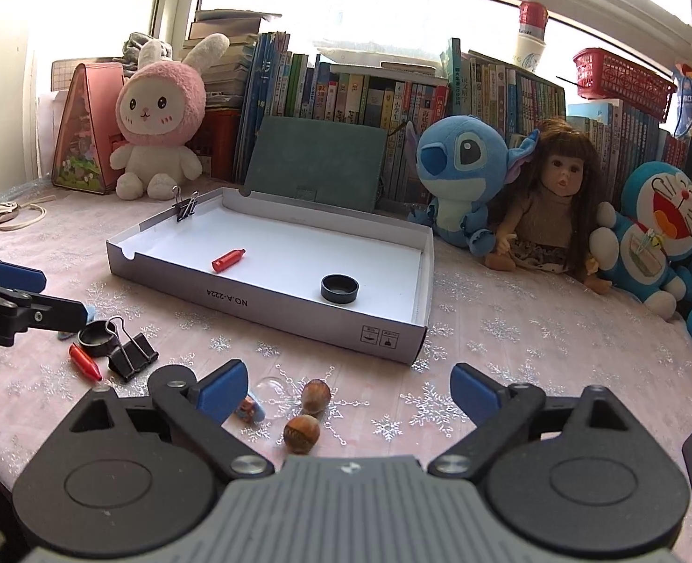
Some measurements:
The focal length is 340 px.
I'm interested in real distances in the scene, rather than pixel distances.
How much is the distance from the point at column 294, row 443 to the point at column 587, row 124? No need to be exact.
63 cm
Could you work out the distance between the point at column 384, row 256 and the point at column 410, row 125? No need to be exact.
25 cm
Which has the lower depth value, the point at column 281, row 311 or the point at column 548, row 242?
the point at column 281, row 311
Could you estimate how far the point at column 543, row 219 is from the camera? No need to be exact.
44 cm
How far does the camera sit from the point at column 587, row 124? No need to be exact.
45 cm
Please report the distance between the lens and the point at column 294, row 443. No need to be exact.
17 cm
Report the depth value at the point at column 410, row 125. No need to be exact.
51 cm
